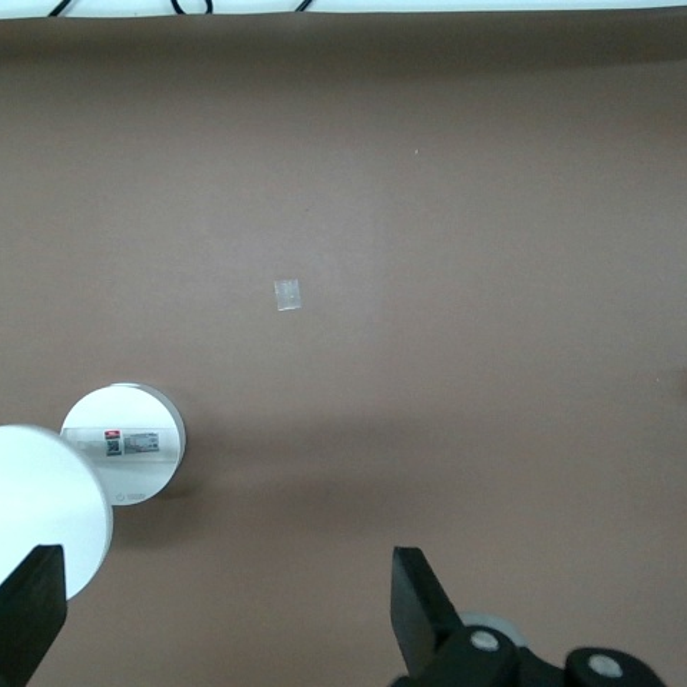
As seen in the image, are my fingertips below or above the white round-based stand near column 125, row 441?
below
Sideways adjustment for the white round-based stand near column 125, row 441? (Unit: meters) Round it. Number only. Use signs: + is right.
-0.13
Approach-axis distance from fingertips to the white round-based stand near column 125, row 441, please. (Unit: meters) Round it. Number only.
0.38
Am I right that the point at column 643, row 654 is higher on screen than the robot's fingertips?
no
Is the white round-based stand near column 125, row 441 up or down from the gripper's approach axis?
down
